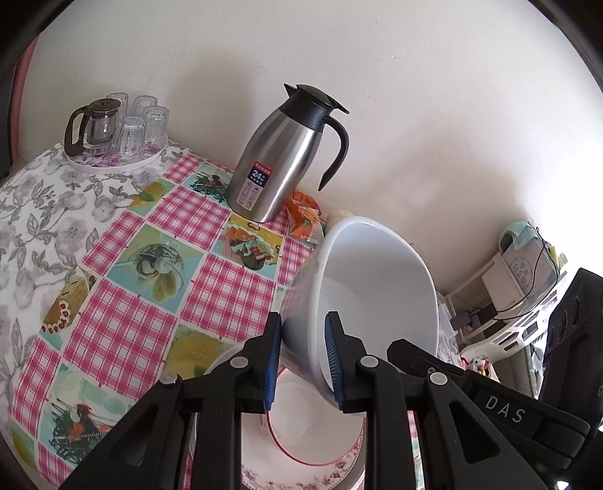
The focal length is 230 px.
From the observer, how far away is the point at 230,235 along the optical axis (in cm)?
39.3

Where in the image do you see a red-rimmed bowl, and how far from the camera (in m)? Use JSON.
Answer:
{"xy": [317, 434], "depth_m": 0.225}

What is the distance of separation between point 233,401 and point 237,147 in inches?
22.20

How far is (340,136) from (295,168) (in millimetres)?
99

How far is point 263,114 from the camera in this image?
0.45 metres

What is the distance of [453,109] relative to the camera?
0.38 metres

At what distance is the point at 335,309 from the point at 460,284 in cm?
83.3

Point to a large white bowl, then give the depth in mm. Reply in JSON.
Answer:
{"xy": [377, 283], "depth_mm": 171}

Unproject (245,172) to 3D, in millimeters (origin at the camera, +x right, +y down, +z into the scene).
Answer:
(-100, -158, 389)

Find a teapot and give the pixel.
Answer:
(113, 128)

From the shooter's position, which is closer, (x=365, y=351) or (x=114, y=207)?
(x=365, y=351)

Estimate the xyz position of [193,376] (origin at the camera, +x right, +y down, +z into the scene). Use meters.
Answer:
(-0.125, 0.137, 0.227)

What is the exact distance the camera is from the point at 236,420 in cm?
5.2

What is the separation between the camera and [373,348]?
160mm

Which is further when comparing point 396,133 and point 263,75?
point 396,133

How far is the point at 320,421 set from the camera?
0.776 ft

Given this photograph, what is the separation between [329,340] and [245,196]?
36.8cm

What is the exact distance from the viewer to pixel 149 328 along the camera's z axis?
0.23 meters

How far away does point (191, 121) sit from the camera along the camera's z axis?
0.45 metres
